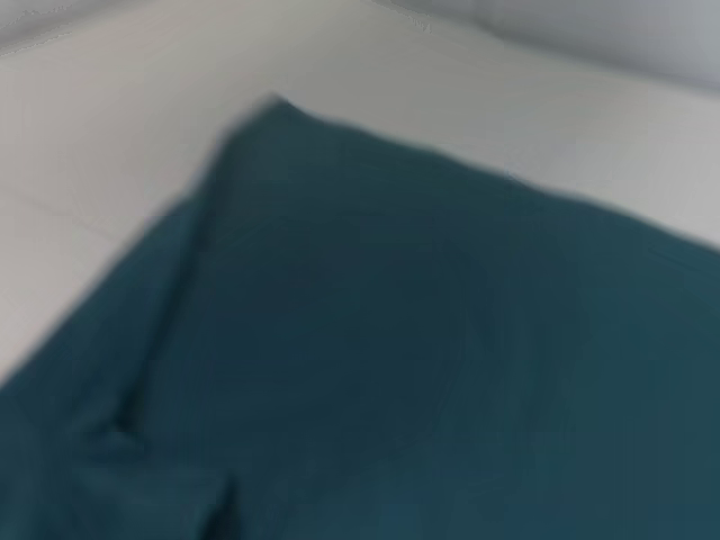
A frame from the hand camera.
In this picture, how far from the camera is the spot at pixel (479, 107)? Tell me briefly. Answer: Around 744 millimeters.
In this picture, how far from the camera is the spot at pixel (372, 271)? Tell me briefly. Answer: Around 508 millimeters.
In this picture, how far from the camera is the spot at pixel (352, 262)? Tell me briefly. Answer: Around 515 millimeters.
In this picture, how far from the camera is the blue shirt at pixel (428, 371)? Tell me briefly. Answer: Around 436 millimeters.
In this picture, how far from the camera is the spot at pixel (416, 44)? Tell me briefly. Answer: Around 871 millimeters.
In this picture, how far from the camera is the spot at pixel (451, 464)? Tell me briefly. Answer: Around 385 millimeters.
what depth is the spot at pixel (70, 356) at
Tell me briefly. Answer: Looks like 421 millimeters.
